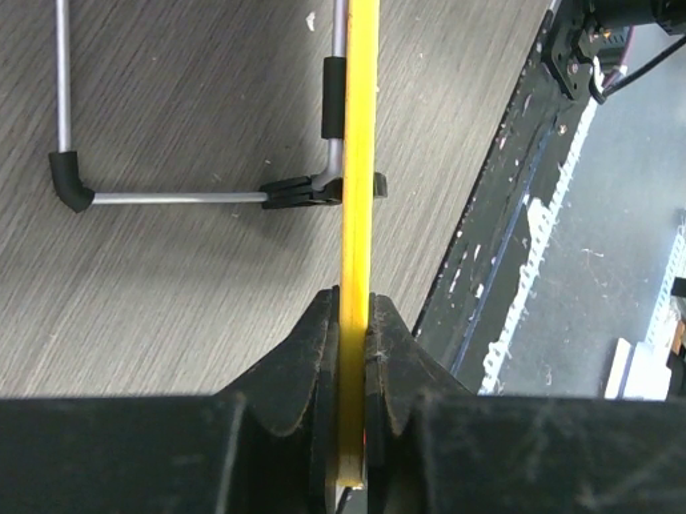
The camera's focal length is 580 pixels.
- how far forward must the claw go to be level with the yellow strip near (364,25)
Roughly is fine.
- 0.02 metres
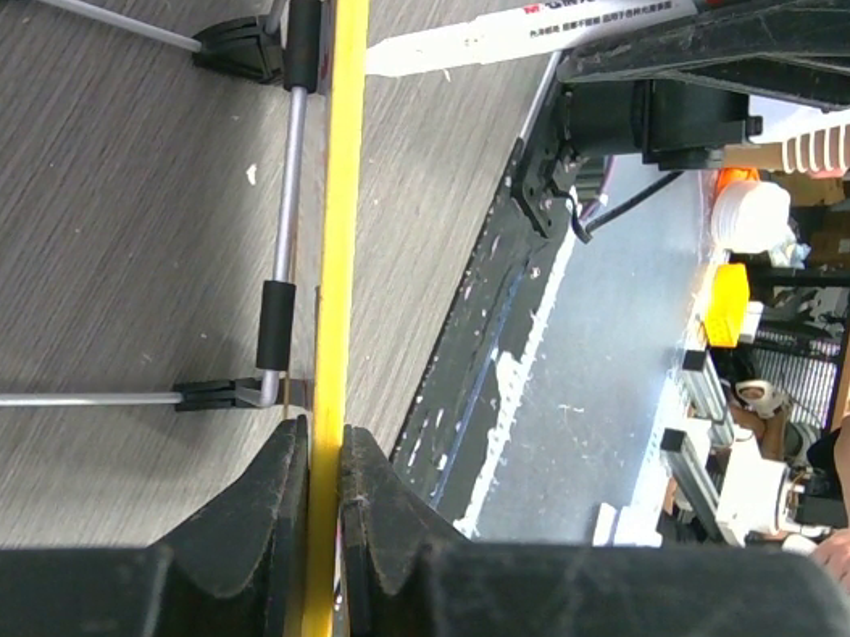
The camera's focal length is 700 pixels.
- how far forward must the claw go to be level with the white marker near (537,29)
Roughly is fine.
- 0.07 metres
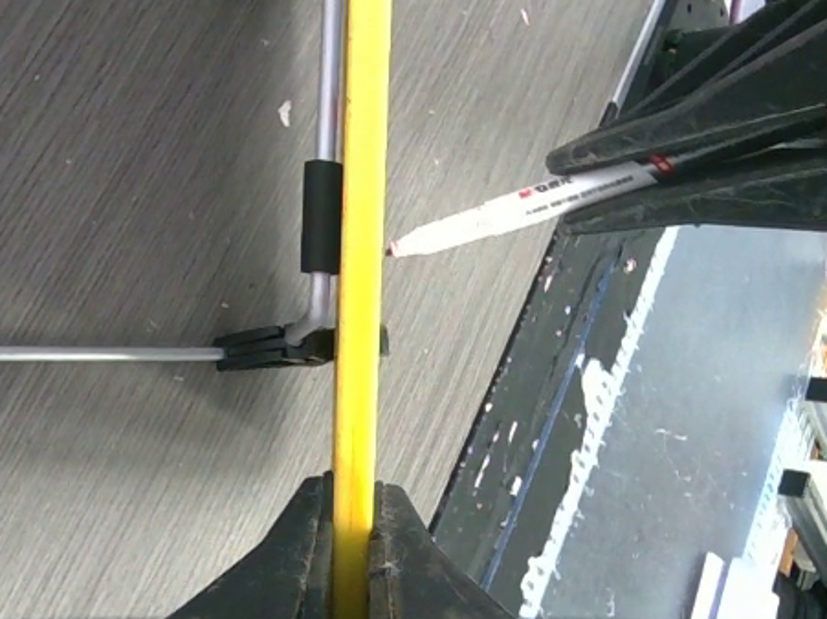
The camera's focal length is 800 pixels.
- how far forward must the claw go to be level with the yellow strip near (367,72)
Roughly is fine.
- 0.02 metres
